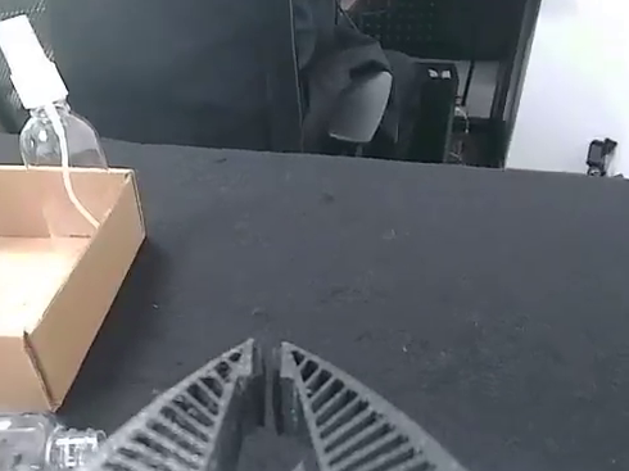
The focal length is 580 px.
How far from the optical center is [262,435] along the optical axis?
248 mm

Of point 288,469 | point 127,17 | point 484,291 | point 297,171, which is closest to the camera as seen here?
point 288,469

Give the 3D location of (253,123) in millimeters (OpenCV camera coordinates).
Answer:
(-66, -120, 633)

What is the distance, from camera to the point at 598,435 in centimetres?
24.3

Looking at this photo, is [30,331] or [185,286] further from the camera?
[185,286]

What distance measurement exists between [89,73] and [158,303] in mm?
419

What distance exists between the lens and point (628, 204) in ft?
1.25

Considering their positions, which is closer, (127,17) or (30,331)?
(30,331)

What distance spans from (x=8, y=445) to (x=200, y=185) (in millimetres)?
223

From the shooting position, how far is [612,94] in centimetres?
142.9

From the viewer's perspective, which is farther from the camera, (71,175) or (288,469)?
(71,175)

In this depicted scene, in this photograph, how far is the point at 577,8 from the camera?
1362mm

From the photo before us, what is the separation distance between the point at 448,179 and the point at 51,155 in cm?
25.5

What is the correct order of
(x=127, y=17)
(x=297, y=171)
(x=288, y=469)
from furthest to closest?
(x=127, y=17) → (x=297, y=171) → (x=288, y=469)

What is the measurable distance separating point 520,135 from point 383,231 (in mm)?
1308

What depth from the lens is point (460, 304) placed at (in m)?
0.31

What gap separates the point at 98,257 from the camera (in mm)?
310

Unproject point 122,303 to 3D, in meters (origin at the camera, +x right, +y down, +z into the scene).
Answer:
(-0.106, 0.038, 0.322)

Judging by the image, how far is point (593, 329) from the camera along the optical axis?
0.29 meters

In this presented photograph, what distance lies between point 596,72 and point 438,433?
1.41 meters

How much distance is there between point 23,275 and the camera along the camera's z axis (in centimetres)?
34.6

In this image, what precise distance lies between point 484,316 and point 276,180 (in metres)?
0.18

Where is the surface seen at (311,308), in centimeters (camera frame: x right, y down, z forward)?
(-0.2, 4.0, 31.2)
